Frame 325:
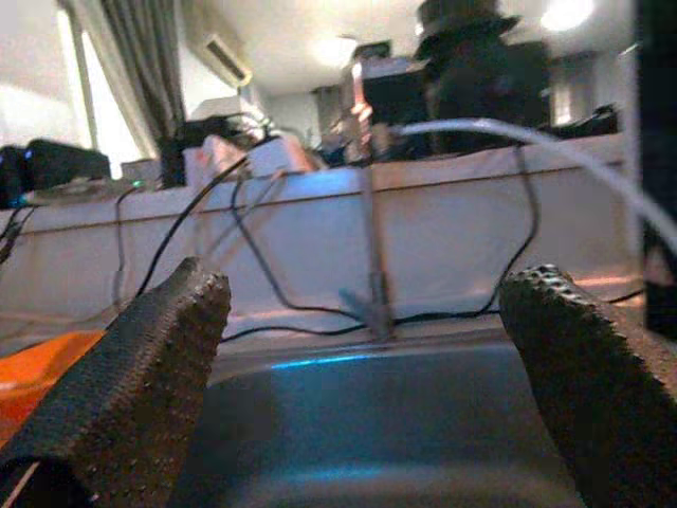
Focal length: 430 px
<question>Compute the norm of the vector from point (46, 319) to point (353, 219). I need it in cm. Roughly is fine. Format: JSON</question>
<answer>{"result_cm": 50}</answer>
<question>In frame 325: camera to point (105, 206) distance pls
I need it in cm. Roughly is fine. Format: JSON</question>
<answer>{"result_cm": 60}</answer>
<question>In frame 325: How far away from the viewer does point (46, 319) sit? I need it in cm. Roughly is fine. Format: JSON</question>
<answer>{"result_cm": 65}</answer>
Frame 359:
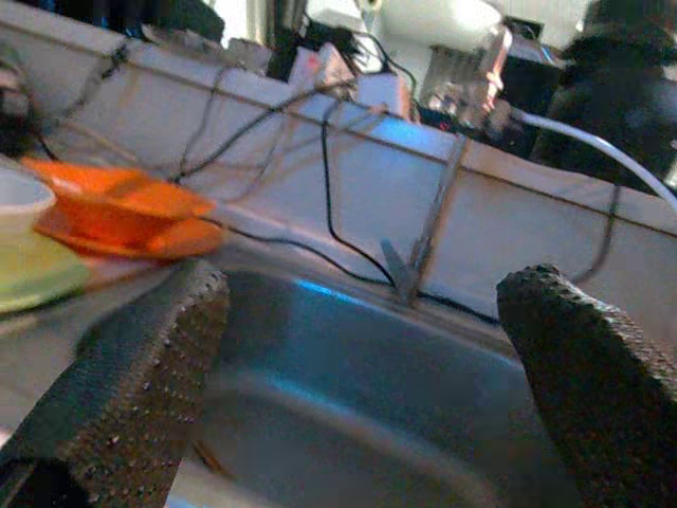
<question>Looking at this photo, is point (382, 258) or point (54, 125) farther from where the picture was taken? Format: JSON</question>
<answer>{"result": "point (54, 125)"}</answer>
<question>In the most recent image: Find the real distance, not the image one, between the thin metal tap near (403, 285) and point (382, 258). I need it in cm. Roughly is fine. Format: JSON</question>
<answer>{"result_cm": 7}</answer>
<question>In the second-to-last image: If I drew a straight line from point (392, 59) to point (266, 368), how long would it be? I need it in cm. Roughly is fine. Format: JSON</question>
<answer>{"result_cm": 52}</answer>
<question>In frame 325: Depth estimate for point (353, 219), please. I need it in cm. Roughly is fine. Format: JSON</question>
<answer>{"result_cm": 58}</answer>
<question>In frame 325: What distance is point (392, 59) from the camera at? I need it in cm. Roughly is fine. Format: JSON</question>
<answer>{"result_cm": 69}</answer>
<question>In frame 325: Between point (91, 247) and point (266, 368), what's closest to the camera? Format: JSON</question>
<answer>{"result": "point (266, 368)"}</answer>
